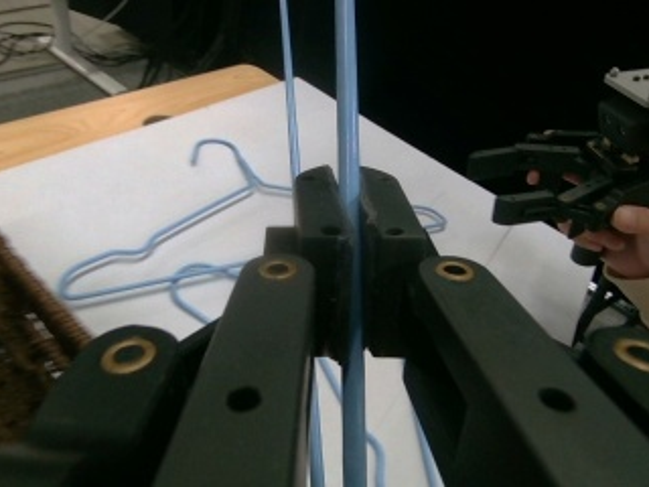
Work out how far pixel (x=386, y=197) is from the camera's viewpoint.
Roughly 0.102 m.
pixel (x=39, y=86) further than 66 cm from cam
yes
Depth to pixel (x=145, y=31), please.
The depth is 1.731 m.
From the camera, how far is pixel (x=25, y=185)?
0.383 m.
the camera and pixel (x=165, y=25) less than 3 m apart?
yes
